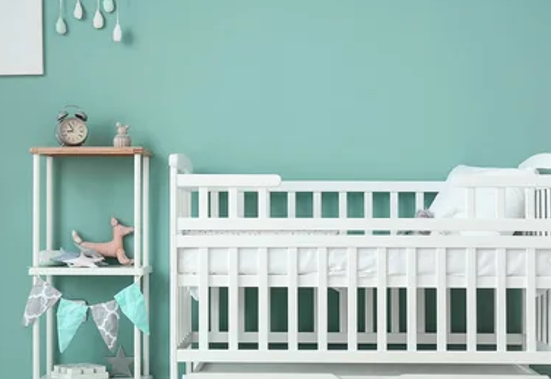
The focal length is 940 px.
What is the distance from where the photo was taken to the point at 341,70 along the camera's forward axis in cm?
320

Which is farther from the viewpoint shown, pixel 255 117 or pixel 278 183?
pixel 255 117

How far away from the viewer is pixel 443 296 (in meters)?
2.63

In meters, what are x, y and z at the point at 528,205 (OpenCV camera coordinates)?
(0.74, 0.05, 2.70)

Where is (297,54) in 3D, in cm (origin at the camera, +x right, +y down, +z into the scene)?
(8, -46, 321)

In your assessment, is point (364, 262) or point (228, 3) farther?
point (228, 3)

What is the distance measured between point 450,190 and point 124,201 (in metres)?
1.11

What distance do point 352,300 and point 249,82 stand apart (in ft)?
3.09

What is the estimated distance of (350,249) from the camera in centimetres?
264

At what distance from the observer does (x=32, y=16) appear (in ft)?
10.6

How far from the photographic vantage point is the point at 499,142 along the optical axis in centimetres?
316

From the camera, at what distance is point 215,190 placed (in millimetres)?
3044

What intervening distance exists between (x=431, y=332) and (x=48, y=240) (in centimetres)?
133

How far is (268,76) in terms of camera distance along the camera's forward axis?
321 cm

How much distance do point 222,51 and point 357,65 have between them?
463 mm

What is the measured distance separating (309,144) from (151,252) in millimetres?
654

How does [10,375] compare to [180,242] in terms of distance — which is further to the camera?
[10,375]

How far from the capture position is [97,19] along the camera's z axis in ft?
10.5

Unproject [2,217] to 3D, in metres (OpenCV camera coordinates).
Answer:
(-0.94, 0.10, 3.23)

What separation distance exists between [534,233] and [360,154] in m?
0.64

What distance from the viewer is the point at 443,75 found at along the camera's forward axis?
3.18 meters
